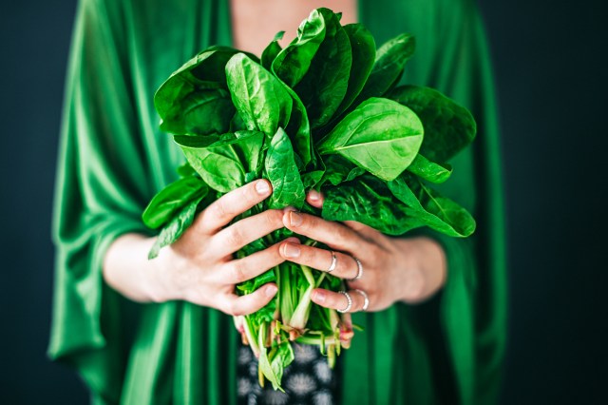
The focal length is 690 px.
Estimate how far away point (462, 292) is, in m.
0.772
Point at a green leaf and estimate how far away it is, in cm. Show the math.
Location: (327, 73)
Edges: (315, 127), (337, 16)
Span in pixels = sqrt((337 - 315)**2 + (127 - 16)**2) = 113 px
True span ~ 9.0 cm
Distance = focal length * true span / span in pixels = 690 * 9.0 / 113 = 55.0 cm
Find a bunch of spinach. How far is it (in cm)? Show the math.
Location: (311, 148)
Edges: (245, 339), (370, 37)
Span in pixels = sqrt((370 - 245)**2 + (339 - 37)**2) = 327 px
True span ~ 26.4 cm
Distance = focal length * true span / span in pixels = 690 * 26.4 / 327 = 55.7 cm
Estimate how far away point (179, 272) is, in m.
0.660
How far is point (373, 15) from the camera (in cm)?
76.0
